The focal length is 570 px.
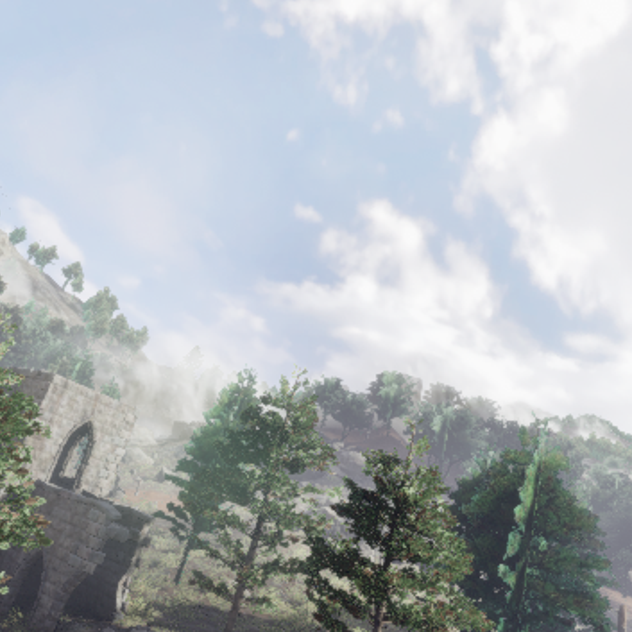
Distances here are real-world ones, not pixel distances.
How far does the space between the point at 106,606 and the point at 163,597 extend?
487cm

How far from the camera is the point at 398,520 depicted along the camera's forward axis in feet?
60.9

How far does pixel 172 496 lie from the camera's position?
60.4 meters

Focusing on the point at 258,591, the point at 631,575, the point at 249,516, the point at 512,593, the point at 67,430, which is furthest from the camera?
the point at 631,575

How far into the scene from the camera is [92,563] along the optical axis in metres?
23.8

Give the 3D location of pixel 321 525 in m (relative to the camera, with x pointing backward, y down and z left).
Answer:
(-25.03, 8.28, -0.14)

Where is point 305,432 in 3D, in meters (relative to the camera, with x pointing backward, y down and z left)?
(-26.77, 4.97, 0.56)

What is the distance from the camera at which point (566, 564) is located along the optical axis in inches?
951

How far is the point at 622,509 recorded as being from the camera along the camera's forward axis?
7249 cm

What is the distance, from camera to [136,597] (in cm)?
3022

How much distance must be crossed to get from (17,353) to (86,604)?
57302 millimetres

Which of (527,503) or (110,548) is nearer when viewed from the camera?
(527,503)

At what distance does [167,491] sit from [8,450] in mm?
50796

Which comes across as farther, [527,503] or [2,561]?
[2,561]

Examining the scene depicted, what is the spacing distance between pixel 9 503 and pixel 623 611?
31.1m

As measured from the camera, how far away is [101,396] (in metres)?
30.4

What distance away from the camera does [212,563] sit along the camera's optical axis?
1488 inches

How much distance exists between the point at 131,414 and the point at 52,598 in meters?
9.96

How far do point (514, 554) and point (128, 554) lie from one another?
641 inches

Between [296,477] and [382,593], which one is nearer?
[382,593]

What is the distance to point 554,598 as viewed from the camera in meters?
24.0

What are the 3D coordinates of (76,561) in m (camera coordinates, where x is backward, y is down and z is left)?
(-24.05, 9.40, 9.51)

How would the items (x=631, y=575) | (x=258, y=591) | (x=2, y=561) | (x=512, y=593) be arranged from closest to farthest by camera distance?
(x=512, y=593) < (x=2, y=561) < (x=258, y=591) < (x=631, y=575)
